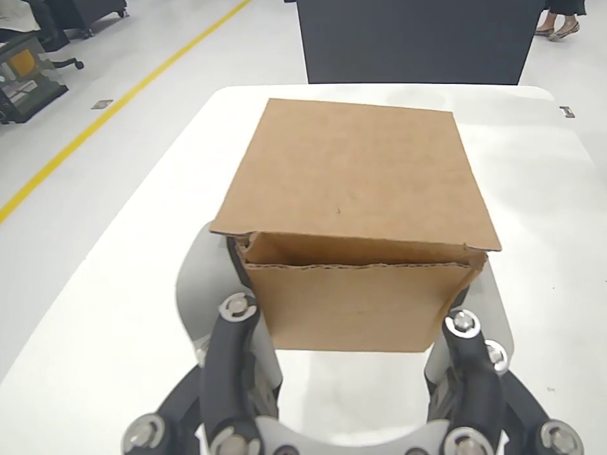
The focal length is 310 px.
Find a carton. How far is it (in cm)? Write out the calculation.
Pixel: (354, 203)
Opposite edges: (212, 221), (495, 232)
Span in pixels = sqrt((495 - 212)**2 + (232 - 221)**2) = 283 px
True span ~ 8.1 cm
Depth = focal length * true span / span in pixels = 310 * 8.1 / 283 = 8.9 cm
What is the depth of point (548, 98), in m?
0.493
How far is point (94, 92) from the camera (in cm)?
221.1
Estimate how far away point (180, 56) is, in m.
2.551
